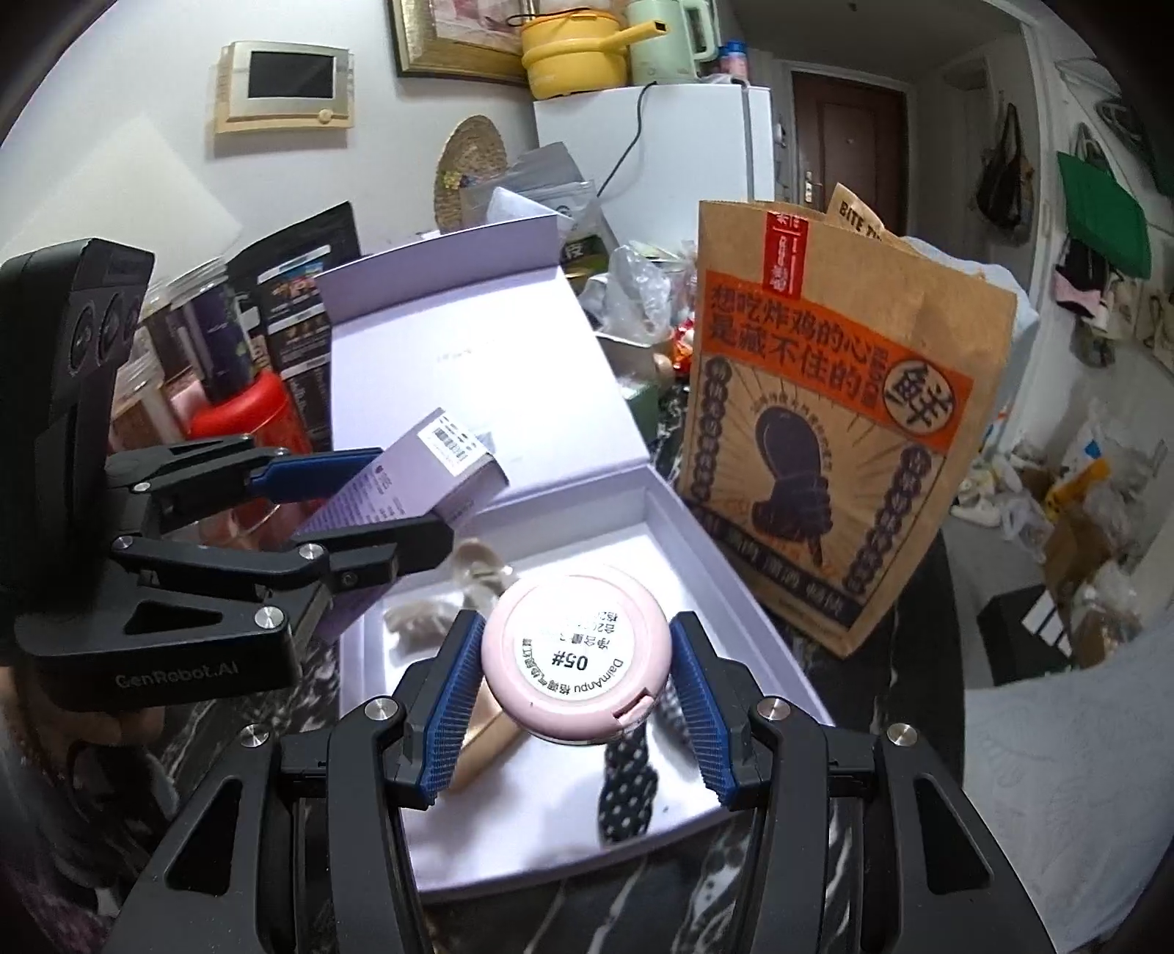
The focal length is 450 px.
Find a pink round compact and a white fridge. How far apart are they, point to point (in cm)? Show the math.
Pink round compact: pixel (577, 650), depth ≈ 10.4 cm
White fridge: pixel (706, 137), depth ≈ 65.0 cm
Difference in the image plane ≈ 79.4 cm
Depth difference = 65.0 − 10.4 = 54.6 cm
Straight-line distance = √(difference in the image plane² + depth difference²) = √(79.4² + 54.6²) = 96.4 cm
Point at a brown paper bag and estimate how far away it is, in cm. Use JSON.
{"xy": [850, 359], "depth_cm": 16.3}
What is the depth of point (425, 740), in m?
0.071
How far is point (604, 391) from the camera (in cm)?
33.2
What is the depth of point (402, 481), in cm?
15.0
